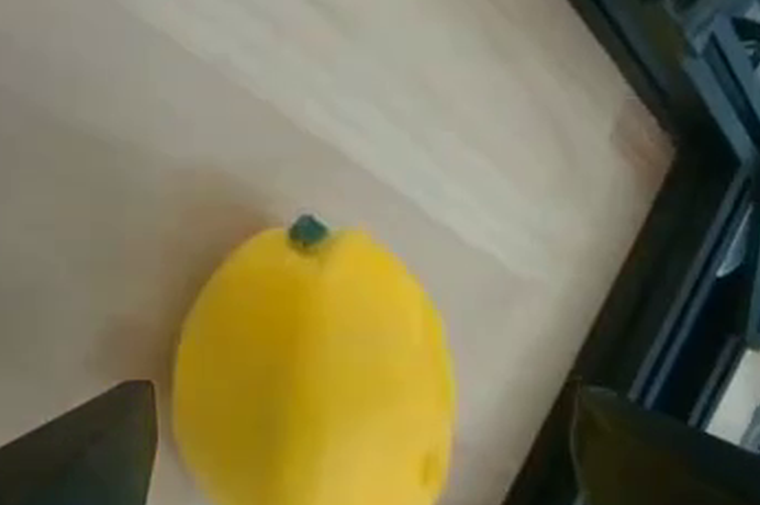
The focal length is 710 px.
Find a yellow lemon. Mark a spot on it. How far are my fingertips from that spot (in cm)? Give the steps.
Where the fingertips would meet: pixel (377, 409), depth ≈ 10.9 cm
Yellow lemon: pixel (313, 363), depth ≈ 10.8 cm
Forward = object depth - fingertip depth = 10.8 - 10.9 = -0.1 cm
Right of the fingertips ≈ -1.0 cm
Down from the fingertips ≈ -0.7 cm
Straight-line distance = sqrt(forward^2 + right^2 + down^2) = sqrt((-0.1)^2 + (-1.0)^2 + (-0.7)^2) = 1.2 cm
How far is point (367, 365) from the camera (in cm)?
11.5
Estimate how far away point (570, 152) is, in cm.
20.0
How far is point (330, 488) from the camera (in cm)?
11.3
